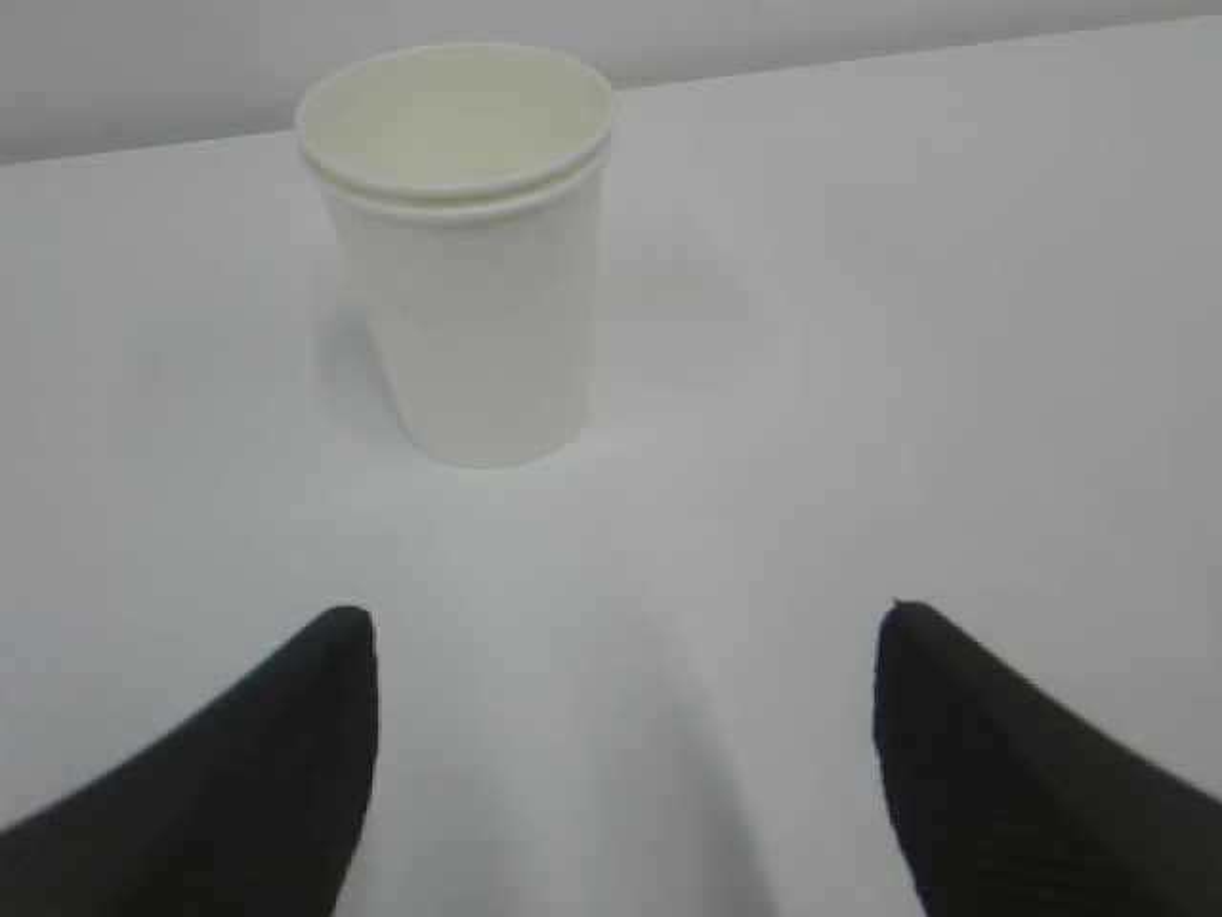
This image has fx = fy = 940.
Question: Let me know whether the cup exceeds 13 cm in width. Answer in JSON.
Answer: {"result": false}

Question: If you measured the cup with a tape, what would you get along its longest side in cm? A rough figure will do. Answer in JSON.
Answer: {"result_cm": 10}

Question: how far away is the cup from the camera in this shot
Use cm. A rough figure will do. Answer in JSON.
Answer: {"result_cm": 19}

